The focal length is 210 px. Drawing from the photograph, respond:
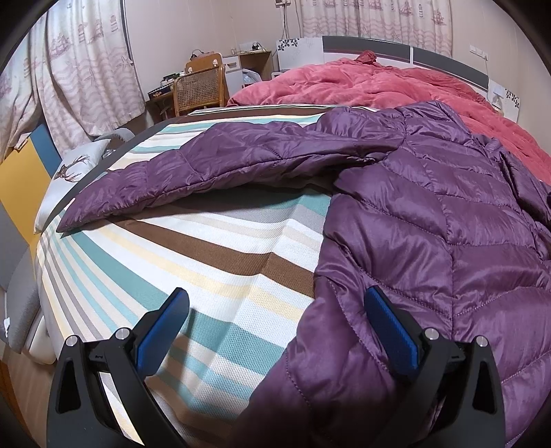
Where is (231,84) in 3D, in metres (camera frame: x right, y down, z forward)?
(-0.395, -1.338, 1.565)

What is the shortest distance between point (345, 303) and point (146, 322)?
0.09 metres

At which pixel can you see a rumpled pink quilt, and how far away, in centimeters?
(396, 82), 51.9 centimeters

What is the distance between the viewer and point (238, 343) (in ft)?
0.30

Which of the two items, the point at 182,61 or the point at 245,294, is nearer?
the point at 245,294

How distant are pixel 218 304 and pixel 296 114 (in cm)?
33.9

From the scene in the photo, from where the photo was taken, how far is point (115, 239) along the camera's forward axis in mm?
173

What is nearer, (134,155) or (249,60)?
(134,155)

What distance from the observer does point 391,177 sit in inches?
5.48

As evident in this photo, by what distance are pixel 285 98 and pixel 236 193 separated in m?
0.48

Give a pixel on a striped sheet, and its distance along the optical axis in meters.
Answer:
(213, 255), 0.143 meters

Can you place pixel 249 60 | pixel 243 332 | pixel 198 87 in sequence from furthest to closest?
pixel 249 60 → pixel 198 87 → pixel 243 332

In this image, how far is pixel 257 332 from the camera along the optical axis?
0.10 metres

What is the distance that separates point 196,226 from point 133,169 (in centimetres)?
17.1

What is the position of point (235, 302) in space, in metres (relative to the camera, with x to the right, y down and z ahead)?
(-0.023, 0.040, 0.116)

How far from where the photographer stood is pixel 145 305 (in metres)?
0.12

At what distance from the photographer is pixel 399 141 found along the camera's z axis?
6.91 inches

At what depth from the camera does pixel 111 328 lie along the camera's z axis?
0.353 feet

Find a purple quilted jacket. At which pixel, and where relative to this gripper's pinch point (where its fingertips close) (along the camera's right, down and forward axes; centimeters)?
[430, 213], offset (10.3, -4.7, -1.7)

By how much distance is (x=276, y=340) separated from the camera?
0.09 meters
